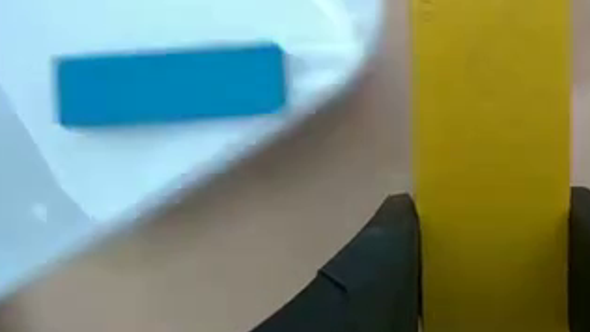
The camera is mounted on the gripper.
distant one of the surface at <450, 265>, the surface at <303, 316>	the surface at <450, 265>
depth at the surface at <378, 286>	7.3 cm
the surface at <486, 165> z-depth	9.0 cm
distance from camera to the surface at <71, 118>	21.7 cm
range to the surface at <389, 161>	22.0 cm
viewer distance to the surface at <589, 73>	20.6 cm
